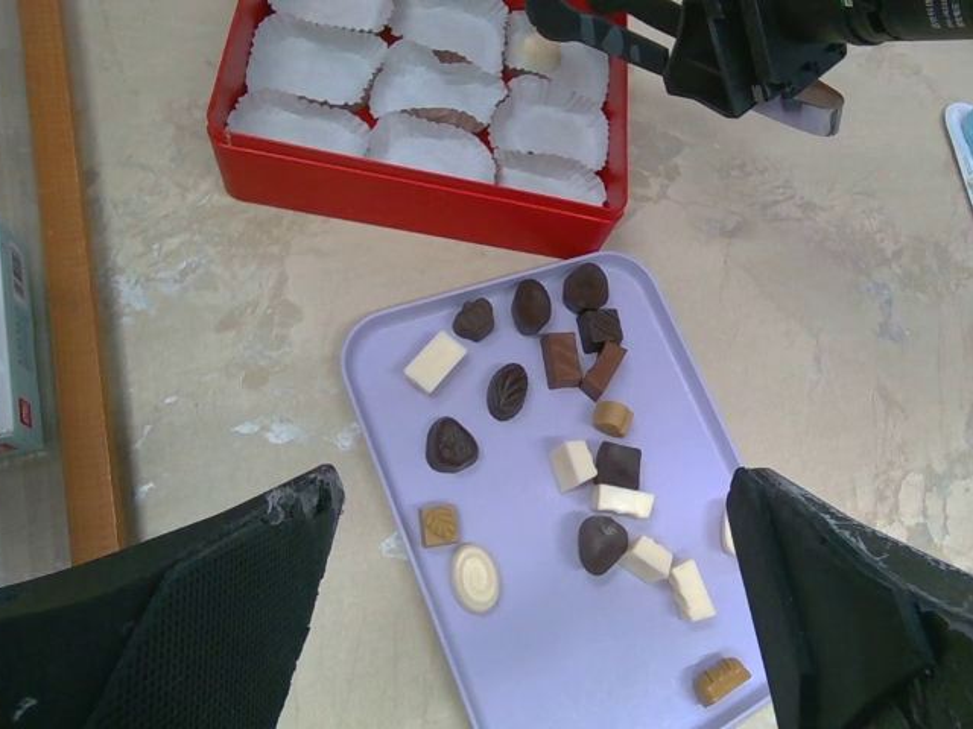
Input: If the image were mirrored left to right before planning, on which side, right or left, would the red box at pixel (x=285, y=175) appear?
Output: right
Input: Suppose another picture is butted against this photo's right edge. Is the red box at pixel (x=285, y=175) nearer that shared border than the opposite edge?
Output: no
